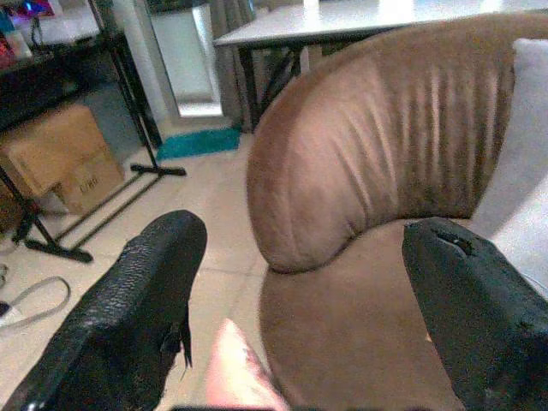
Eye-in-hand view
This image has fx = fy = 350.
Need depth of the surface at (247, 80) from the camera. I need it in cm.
97.2 cm
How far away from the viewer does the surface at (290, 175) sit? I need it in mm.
577 mm
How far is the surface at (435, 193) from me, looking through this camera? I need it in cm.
68.8 cm
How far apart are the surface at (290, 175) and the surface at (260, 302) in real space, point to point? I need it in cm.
25.0 cm
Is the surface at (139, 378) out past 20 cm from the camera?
nope
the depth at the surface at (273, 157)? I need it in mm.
582 mm
